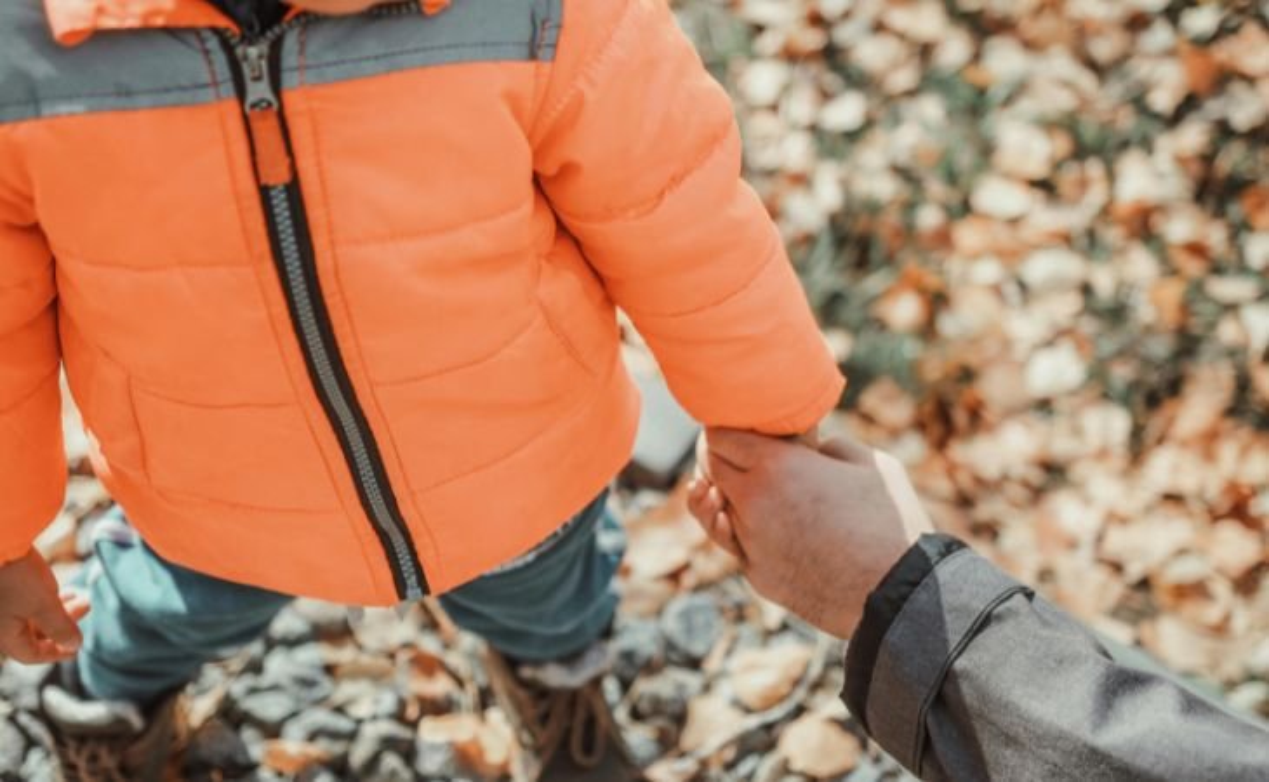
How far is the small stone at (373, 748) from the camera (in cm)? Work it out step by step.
Opposite edges: (348, 749), (411, 749)
Actual size ~ 10.0 cm
Size in pixels = 411 - 348 = 63 px
Focal length ~ 1240 px
Distance from the camera = focal length * actual size / size in pixels = 1240 * 10.0 / 63 = 196.8 cm
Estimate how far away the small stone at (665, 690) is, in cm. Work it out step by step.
Opposite edges: (628, 691), (701, 691)
Actual size ~ 12.1 cm
Size in pixels = 701 - 628 = 73 px
Distance from the camera = focal length * actual size / size in pixels = 1240 * 12.1 / 73 = 205.5 cm
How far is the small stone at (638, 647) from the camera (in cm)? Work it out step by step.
Opposite edges: (630, 619), (630, 682)
Actual size ~ 10.8 cm
Size in pixels = 682 - 619 = 63 px
Distance from the camera = focal length * actual size / size in pixels = 1240 * 10.8 / 63 = 212.6 cm
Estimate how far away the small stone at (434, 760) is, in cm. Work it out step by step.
Opposite edges: (413, 762), (458, 762)
Actual size ~ 7.2 cm
Size in pixels = 458 - 413 = 45 px
Distance from the camera = focal length * actual size / size in pixels = 1240 * 7.2 / 45 = 198.4 cm
